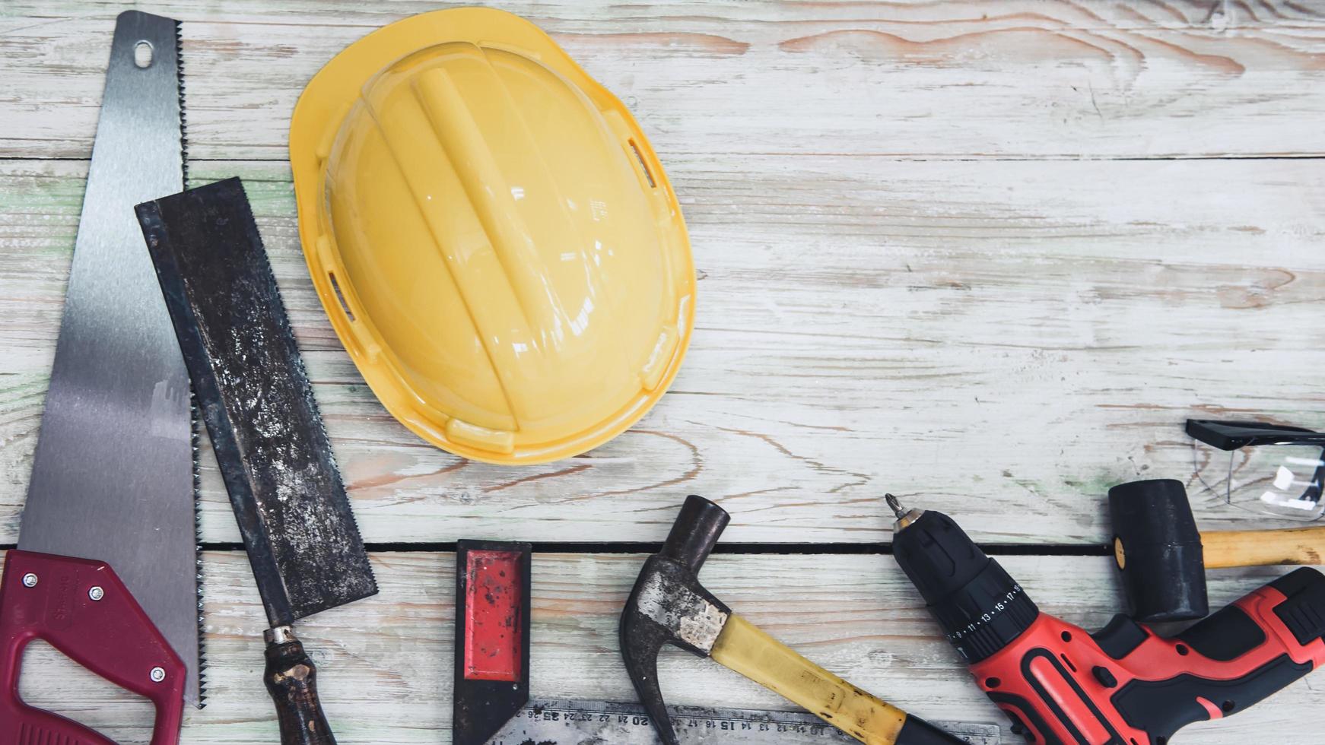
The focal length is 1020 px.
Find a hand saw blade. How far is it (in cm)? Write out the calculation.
Location: (125, 366)
Opposite edges: (130, 11), (189, 699)
Span in the image = √((189 - 130)² + (699 - 11)²) = 691 px
Actual span ≈ 43.4 cm
Depth = focal length × actual span / span in the image = 1020 × 43.4 / 691 = 64.1 cm
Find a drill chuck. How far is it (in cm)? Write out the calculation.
Location: (962, 585)
Opposite edges: (898, 511), (1012, 642)
Span in the image = √((1012 - 898)² + (642 - 511)²) = 174 px
Actual span ≈ 10.3 cm
Depth = focal length × actual span / span in the image = 1020 × 10.3 / 174 = 60.4 cm
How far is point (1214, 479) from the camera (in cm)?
67.8
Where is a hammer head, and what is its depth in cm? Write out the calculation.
Location: (1158, 550)
Opposite edges: (1141, 482), (1177, 619)
Span in the image = √((1177 - 1141)² + (619 - 482)²) = 142 px
Actual span ≈ 8.7 cm
Depth = focal length × actual span / span in the image = 1020 × 8.7 / 142 = 62.5 cm
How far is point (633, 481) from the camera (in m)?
0.661
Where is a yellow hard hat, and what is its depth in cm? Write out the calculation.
Location: (489, 239)
Opposite edges: (374, 32), (605, 441)
Span in the image = √((605 - 374)² + (441 - 32)²) = 470 px
Actual span ≈ 26.9 cm
Depth = focal length × actual span / span in the image = 1020 × 26.9 / 470 = 58.4 cm
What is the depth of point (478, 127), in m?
0.561
